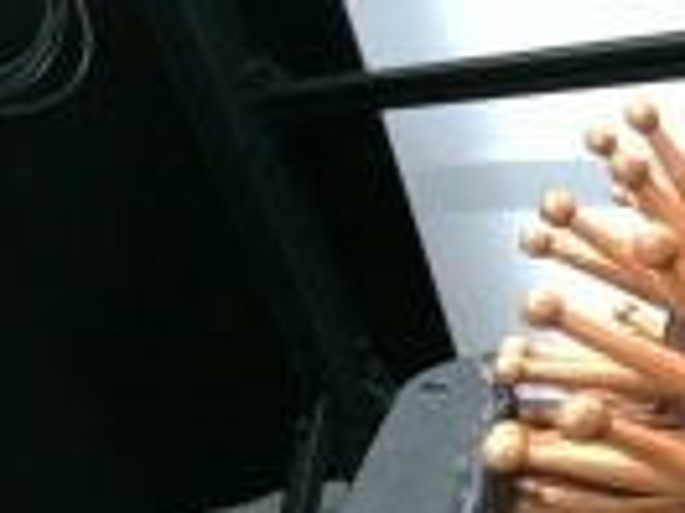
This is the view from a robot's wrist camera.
| estimated depth of pixel (7,240) (m) | 1.46 |
| pixel (96,303) depth (m) | 1.53 |
| distance between pixel (18,142) and pixel (672,251) (m) | 1.43 |
| farther item, pixel (672,251) vs pixel (241,183) | pixel (241,183) |
| viewer distance to pixel (246,256) (m) | 1.59 |
